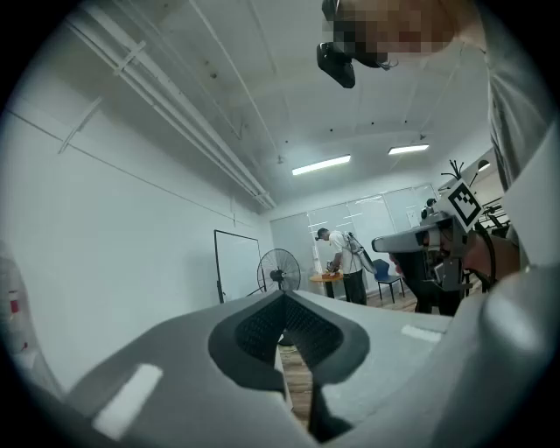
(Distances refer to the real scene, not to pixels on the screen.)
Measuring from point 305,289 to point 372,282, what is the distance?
159.0cm

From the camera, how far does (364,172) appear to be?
3115mm

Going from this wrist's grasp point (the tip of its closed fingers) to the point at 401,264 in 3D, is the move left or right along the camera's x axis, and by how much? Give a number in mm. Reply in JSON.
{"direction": "right", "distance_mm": 196}

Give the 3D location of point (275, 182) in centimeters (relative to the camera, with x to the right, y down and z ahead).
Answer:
(-16.5, -124.4, 370.0)

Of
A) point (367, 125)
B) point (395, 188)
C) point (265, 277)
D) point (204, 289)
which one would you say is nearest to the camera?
point (204, 289)

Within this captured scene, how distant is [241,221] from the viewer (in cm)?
262.6

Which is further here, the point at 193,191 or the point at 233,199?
the point at 233,199

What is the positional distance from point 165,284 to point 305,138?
336.7 cm

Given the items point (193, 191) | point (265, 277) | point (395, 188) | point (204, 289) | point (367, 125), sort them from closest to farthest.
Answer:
point (204, 289), point (193, 191), point (265, 277), point (367, 125), point (395, 188)

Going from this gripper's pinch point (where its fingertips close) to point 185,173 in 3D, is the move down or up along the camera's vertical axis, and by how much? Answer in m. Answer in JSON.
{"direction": "up", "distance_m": 0.740}

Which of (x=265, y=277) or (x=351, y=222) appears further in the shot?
(x=351, y=222)

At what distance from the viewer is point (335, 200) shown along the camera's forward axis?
3184mm

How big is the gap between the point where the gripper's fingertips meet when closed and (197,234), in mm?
1730

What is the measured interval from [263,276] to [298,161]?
9.257ft

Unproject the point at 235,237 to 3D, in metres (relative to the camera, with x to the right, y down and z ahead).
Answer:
(-0.634, 0.172, 1.795)

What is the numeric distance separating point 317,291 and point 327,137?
3.579m

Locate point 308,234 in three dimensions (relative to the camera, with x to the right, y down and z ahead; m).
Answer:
(0.679, 0.215, 3.206)

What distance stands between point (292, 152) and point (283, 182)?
3.019 ft

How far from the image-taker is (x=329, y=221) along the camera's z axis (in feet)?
10.264

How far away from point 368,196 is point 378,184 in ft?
1.624

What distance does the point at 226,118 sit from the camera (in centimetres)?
144.4

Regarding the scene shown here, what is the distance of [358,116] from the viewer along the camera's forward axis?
203.9 centimetres

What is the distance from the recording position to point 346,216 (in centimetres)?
304.4

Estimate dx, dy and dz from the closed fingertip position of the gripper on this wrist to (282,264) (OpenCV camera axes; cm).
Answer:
(1.0, 51.1, 173.2)

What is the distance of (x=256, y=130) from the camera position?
7.508 ft

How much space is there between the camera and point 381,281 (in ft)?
6.508
